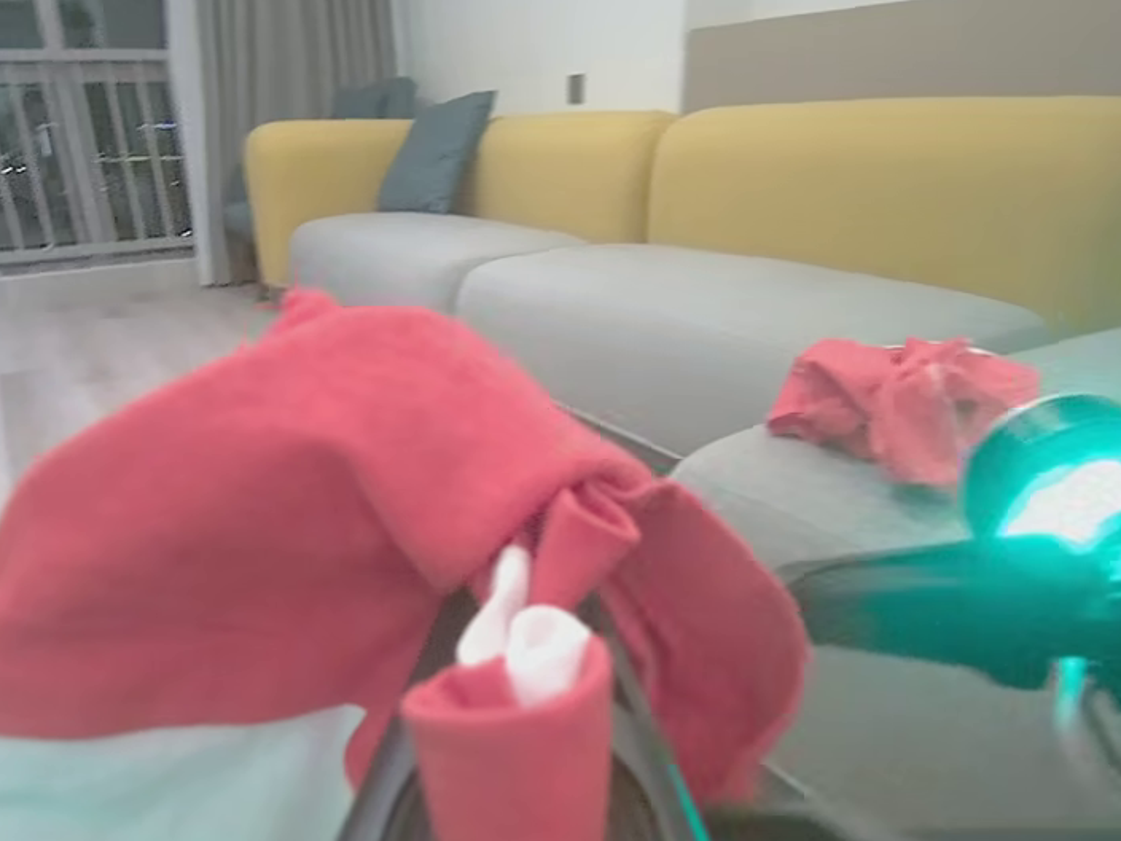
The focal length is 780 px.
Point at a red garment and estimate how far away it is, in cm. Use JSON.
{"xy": [906, 400], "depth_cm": 60.5}
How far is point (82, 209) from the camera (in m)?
3.731
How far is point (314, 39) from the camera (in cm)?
362.0
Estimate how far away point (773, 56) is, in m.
2.211
